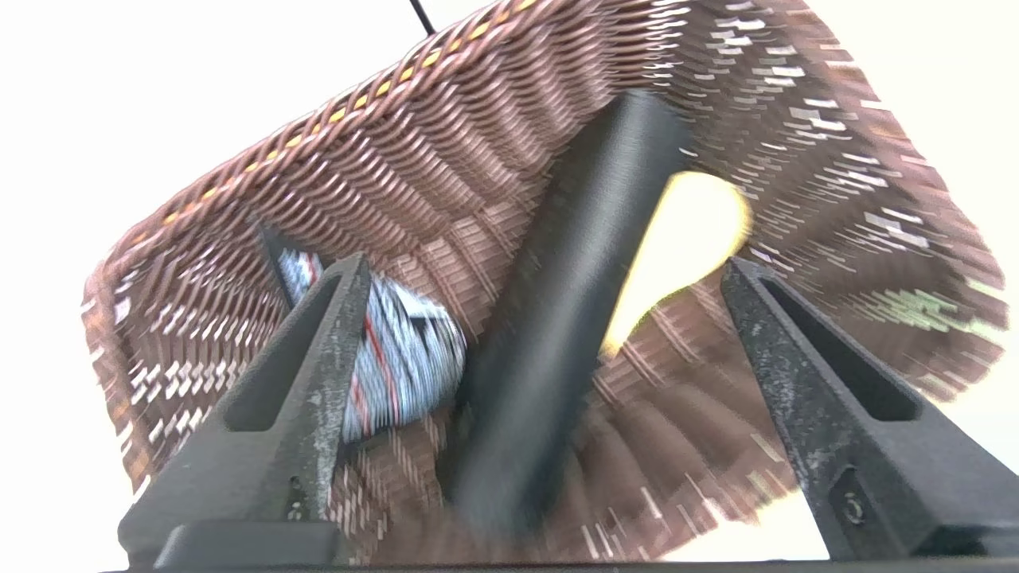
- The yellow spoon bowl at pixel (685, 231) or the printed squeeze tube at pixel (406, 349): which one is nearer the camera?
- The printed squeeze tube.
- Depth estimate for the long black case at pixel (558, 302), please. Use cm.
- 20.2 cm.
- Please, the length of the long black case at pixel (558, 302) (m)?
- 0.183 m.
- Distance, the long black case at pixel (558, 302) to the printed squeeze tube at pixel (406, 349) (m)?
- 0.061 m.
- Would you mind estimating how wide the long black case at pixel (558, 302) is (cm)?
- 4.8 cm.
